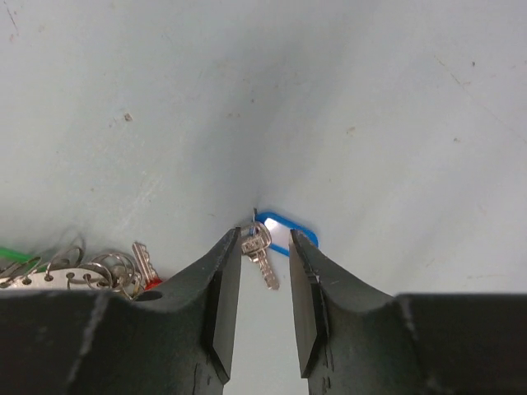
**If the gripper's fingertips can travel only 10 cm, is the blue-tagged key seen at (278, 225) out of reach? Answer yes or no.**
no

**With a reach of 3 cm from the fingertips, would the gripper be able to touch the silver key seen at (255, 243) without moving the arm? Answer yes or no.**
no

